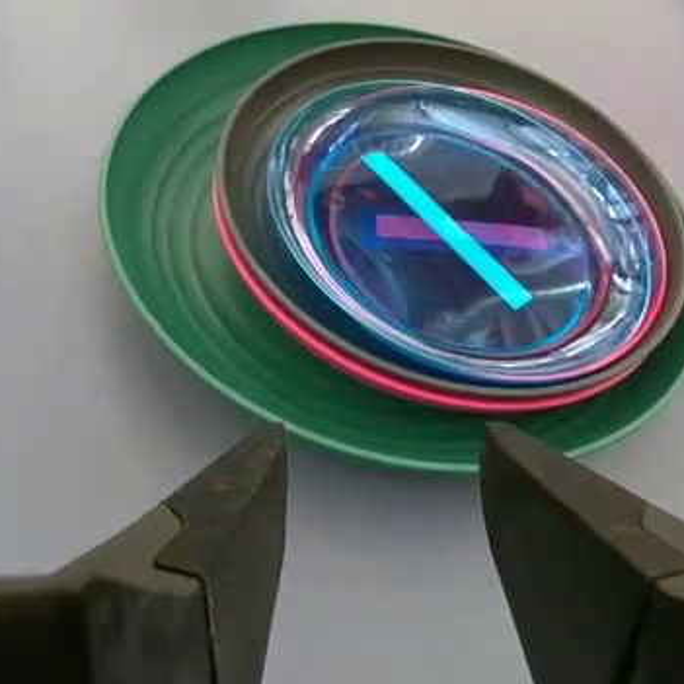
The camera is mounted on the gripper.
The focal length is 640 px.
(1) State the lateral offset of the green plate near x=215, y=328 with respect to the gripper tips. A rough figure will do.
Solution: Left 53 millimeters
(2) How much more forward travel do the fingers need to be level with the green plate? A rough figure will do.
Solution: 129 millimeters
